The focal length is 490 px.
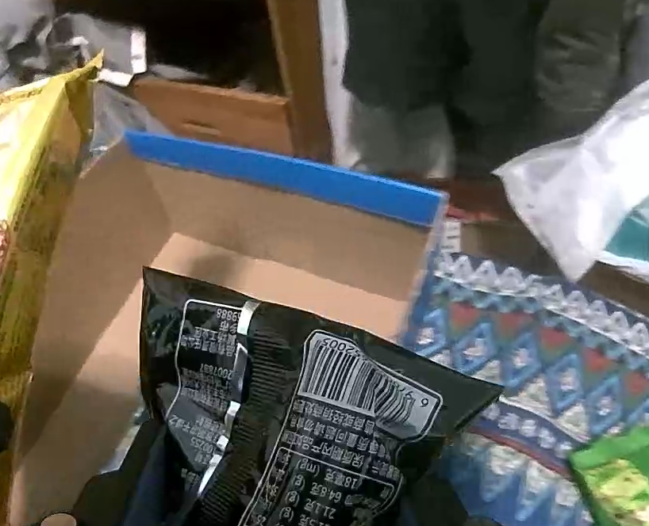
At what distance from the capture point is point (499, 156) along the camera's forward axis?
0.551m

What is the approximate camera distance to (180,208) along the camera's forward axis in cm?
36.6

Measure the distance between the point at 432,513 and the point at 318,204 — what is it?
0.225m

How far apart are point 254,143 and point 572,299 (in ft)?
2.132

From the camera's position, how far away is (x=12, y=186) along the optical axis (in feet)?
0.416

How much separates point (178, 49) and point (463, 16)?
65.0 centimetres

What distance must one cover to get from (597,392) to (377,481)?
25.0 centimetres

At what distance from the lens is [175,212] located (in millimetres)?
374

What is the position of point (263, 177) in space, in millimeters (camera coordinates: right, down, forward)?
(-36, -52, 292)

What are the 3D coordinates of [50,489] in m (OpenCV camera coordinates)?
(-0.187, 0.154, 0.272)

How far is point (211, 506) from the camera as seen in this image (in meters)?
0.096

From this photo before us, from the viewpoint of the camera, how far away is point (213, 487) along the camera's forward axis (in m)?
0.097

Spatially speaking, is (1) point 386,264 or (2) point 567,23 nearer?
(1) point 386,264

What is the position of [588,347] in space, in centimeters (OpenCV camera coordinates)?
(17.6, 5.1, 28.7)

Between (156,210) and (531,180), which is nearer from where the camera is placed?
(156,210)

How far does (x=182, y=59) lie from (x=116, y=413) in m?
0.796

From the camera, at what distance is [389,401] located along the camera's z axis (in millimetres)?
94

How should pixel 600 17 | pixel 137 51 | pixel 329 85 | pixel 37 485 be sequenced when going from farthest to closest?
pixel 137 51
pixel 329 85
pixel 600 17
pixel 37 485

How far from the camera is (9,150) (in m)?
0.131

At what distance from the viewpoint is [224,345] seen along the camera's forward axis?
0.102 m

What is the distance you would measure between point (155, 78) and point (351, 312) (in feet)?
2.398

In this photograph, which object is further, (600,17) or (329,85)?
(329,85)

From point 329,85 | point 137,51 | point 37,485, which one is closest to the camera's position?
point 37,485
